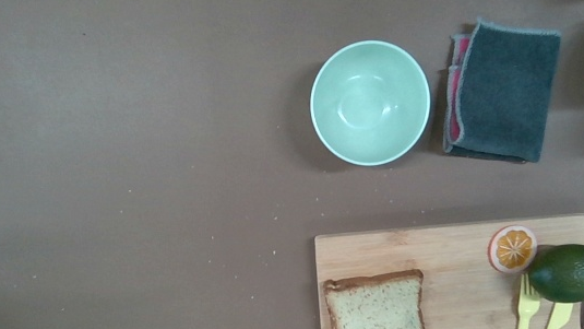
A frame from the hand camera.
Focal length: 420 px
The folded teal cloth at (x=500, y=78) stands 43 mm high.
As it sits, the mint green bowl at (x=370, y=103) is 50 mm tall.
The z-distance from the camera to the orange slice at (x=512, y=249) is 495 mm.
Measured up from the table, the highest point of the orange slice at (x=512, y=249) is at 18 mm.
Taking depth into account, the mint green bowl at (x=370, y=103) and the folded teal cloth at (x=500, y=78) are 142 mm apart.
